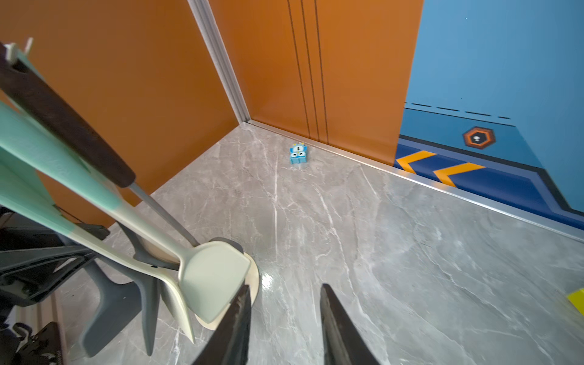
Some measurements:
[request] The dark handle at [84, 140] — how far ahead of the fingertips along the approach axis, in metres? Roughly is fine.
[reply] 0.09 metres
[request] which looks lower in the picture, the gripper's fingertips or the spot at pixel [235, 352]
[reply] the spot at pixel [235, 352]
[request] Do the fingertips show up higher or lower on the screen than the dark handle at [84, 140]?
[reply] lower
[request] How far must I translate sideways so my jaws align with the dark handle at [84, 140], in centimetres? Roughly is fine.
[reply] left: 16 centimetres
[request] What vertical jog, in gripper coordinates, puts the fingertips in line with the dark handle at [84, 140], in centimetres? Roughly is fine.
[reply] up: 4 centimetres
